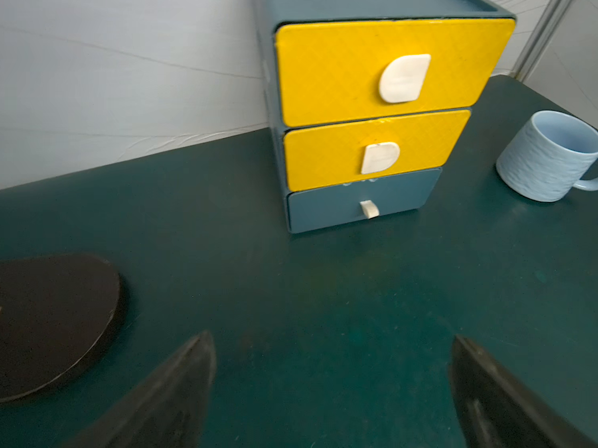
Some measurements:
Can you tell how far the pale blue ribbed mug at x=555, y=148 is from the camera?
Looks like 34.1 centimeters.
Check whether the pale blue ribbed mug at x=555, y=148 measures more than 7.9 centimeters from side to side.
yes
